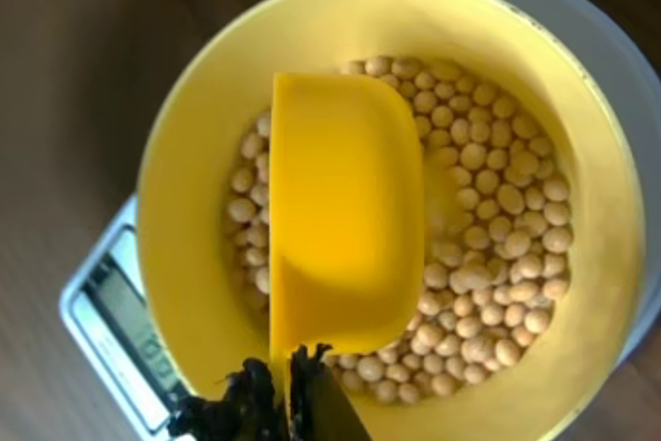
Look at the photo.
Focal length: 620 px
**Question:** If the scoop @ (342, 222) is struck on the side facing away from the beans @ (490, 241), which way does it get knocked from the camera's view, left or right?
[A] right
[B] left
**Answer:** A

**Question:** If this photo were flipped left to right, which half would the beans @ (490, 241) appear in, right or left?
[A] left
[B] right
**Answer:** A

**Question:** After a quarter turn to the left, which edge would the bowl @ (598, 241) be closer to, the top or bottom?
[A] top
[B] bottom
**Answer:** A

